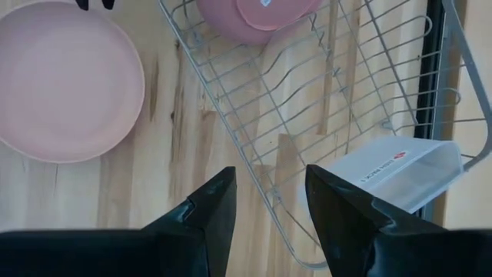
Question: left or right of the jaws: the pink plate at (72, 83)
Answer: Left

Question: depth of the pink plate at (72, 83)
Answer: 33.5 centimeters

